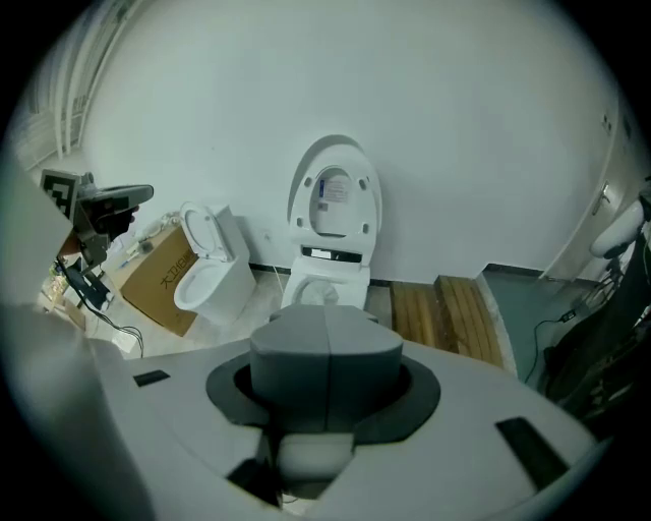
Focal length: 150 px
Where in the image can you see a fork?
I'd need a view that shows the fork, and this one doesn't.
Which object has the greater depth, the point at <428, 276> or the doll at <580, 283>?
I can't see the doll here.
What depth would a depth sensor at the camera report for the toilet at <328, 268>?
The toilet at <328, 268> has a depth from the camera of 783 mm.
